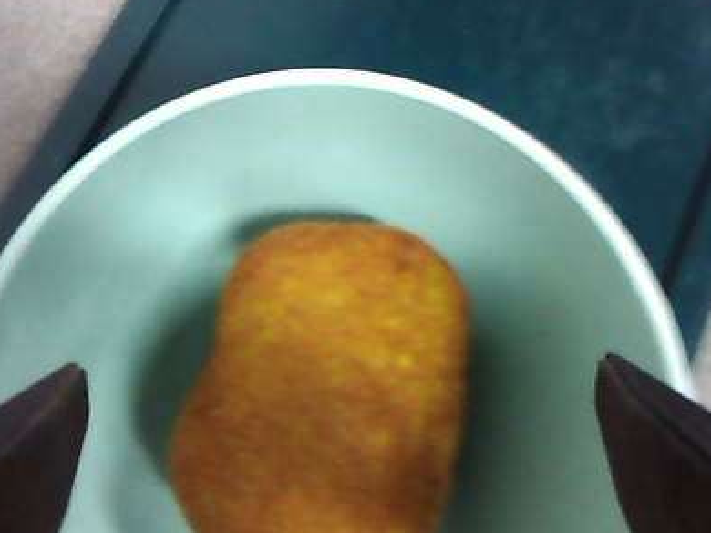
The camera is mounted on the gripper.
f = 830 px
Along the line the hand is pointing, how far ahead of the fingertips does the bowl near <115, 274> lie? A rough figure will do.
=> Around 0.05 meters to go.
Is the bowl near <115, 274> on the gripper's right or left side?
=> The bowl near <115, 274>? left.
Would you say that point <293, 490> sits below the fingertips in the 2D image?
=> Yes.
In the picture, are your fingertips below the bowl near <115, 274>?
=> Yes.
